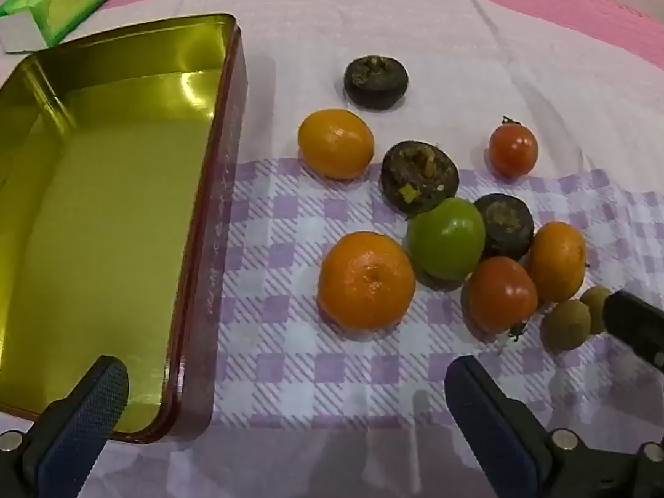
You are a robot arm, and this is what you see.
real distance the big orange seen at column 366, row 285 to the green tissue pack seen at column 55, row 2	0.405 m
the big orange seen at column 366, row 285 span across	0.039 m
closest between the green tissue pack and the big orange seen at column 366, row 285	the big orange
